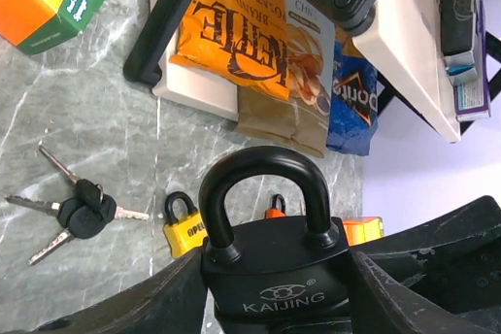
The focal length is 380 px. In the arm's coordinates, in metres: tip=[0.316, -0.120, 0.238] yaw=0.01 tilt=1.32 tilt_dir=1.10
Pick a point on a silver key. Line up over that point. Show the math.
Silver key: at (66, 236)
Going straight down, the gripper lands at: (279, 257)
Error right in the picture ≈ 0.041 m, ignoring height (the point only appears left of the landing spot because of the viewpoint)
Error up in the picture ≈ 0.019 m
Picture right, in the arm's axes = (cos(yaw), sin(yaw)) = (cos(0.01), sin(0.01)) = (1.000, 0.010)
Picture up, in the arm's axes = (-sin(yaw), cos(yaw)) = (-0.010, 1.000)
Move = error right * picture right + error up * picture up = 0.041 * (1.000, 0.010) + 0.019 * (-0.010, 1.000) = (0.041, 0.019) m
Goal = tip + move = (0.316, -0.120) + (0.041, 0.019) = (0.357, -0.101) m
Distance to move = sqrt(0.041^2 + 0.019^2) = 0.045 m
Lined up before the move (within 0.02 m)? 0.045 >= 0.02, so no
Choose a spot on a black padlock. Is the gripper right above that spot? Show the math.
Black padlock: at (273, 272)
Going straight down, the gripper lands at: (279, 257)
Error right in the picture ≈ -0.019 m
Error up in the picture ≈ -0.006 m
Picture right, in the arm's axes = (cos(yaw), sin(yaw)) = (cos(0.01), sin(0.01)) = (1.000, 0.010)
Picture up, in the arm's axes = (-sin(yaw), cos(yaw)) = (-0.010, 1.000)
Move = error right * picture right + error up * picture up = -0.019 * (1.000, 0.010) + (-0.006) * (-0.010, 1.000) = (-0.019, -0.006) m
Goal = tip + move = (0.316, -0.120) + (-0.019, -0.006) = (0.297, -0.126) m
Distance to move = sqrt((-0.019)^2 + (-0.006)^2) = 0.01992 m
Lined up (within 0.02 m)? 0.01992 < 0.02, so yes
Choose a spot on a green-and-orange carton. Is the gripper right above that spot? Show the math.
Green-and-orange carton: at (38, 13)
Going straight down, the gripper lands at: (279, 257)
Error right in the picture ≈ -0.022 m
Error up in the picture ≈ 0.151 m
Picture right, in the arm's axes = (cos(yaw), sin(yaw)) = (cos(0.01), sin(0.01)) = (1.000, 0.010)
Picture up, in the arm's axes = (-sin(yaw), cos(yaw)) = (-0.010, 1.000)
Move = error right * picture right + error up * picture up = -0.022 * (1.000, 0.010) + 0.151 * (-0.010, 1.000) = (-0.024, 0.151) m
Goal = tip + move = (0.316, -0.120) + (-0.024, 0.151) = (0.292, 0.031) m
Distance to move = sqrt((-0.024)^2 + 0.151^2) = 0.153 m
Lined up (within 0.02 m)? 0.153 >= 0.02, so no
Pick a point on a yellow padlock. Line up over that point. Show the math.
Yellow padlock: at (184, 233)
Going straight down, the gripper lands at: (279, 257)
Error right in the picture ≈ 0.144 m, ignoring height (the point only appears left of the landing spot because of the viewpoint)
Error up in the picture ≈ 0.030 m
Picture right, in the arm's axes = (cos(yaw), sin(yaw)) = (cos(0.01), sin(0.01)) = (1.000, 0.010)
Picture up, in the arm's axes = (-sin(yaw), cos(yaw)) = (-0.010, 1.000)
Move = error right * picture right + error up * picture up = 0.144 * (1.000, 0.010) + 0.030 * (-0.010, 1.000) = (0.144, 0.031) m
Goal = tip + move = (0.316, -0.120) + (0.144, 0.031) = (0.460, -0.089) m
Distance to move = sqrt(0.144^2 + 0.031^2) = 0.147 m
Lined up before the move (within 0.02 m)? 0.147 >= 0.02, so no
